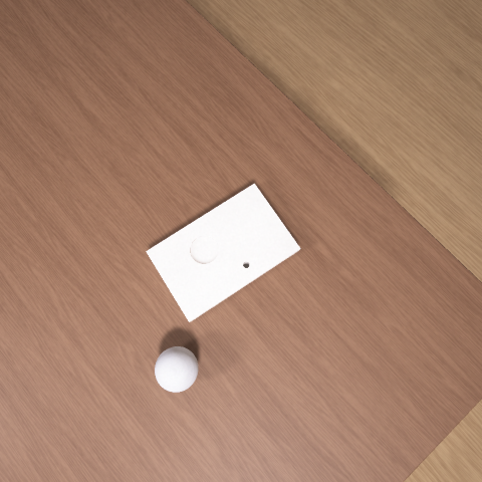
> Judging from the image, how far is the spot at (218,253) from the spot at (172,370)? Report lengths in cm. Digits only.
14.3
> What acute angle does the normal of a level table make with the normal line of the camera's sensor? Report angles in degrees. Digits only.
12
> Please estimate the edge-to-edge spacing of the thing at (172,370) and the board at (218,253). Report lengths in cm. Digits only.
2.9
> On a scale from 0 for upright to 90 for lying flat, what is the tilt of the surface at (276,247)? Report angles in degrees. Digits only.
90
